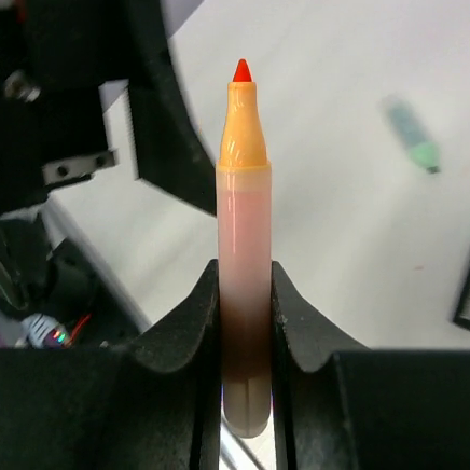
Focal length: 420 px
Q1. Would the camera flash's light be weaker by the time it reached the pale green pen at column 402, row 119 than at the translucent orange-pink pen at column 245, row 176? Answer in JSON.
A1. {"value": "yes"}

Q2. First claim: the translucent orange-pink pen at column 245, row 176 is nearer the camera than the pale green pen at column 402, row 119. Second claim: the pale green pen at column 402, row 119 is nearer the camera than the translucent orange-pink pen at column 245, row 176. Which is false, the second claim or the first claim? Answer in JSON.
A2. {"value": "the second claim"}

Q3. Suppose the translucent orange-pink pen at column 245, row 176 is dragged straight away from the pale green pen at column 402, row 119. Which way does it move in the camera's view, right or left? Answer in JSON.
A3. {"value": "left"}

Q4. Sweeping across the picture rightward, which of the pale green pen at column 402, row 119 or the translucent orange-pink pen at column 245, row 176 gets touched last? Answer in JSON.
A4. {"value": "the pale green pen"}

